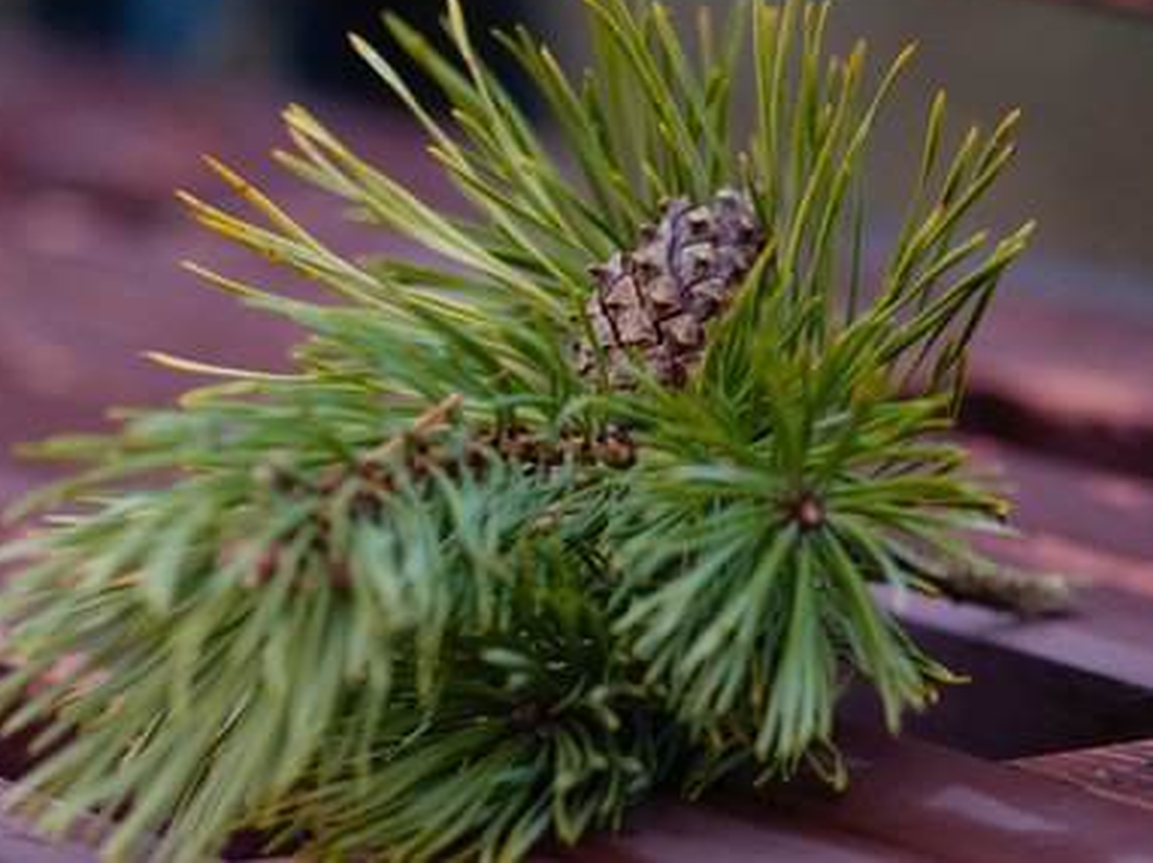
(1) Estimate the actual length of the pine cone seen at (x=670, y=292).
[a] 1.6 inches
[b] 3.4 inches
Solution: [a] 1.6 inches
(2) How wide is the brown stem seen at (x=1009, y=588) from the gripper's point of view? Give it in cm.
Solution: 0.8 centimetres
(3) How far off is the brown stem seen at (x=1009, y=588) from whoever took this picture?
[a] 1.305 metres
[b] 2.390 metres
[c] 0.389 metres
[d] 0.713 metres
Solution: [d] 0.713 metres
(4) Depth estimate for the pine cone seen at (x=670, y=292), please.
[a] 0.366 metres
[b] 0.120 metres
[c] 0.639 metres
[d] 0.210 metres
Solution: [c] 0.639 metres
